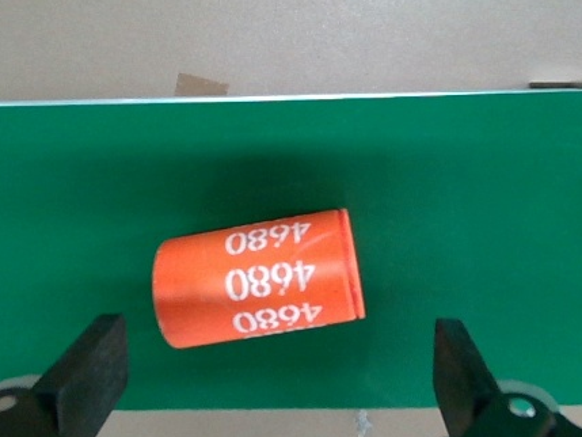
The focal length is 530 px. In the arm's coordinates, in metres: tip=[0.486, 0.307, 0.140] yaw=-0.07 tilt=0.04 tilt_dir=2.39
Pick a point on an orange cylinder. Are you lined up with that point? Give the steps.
Orange cylinder: at (258, 280)
Where the gripper would land: (292, 291)
Error right in the image ≈ -0.013 m
Error up in the image ≈ 0.004 m
Image right, in the arm's axes = (cos(yaw), sin(yaw)) = (cos(-0.07), sin(-0.07)) = (0.998, -0.070)
Image up, in the arm's axes = (-sin(yaw), cos(yaw)) = (0.070, 0.998)
Move = error right * image right + error up * image up = -0.013 * (0.998, -0.070) + 0.004 * (0.070, 0.998) = (-0.013, 0.005) m
New position = tip + move = (0.486, 0.307) + (-0.013, 0.005) = (0.473, 0.312) m
Distance to move = sqrt((-0.013)^2 + 0.005^2) = 0.014 m
Lined up (within 0.02 m)? 0.014 < 0.02, so yes
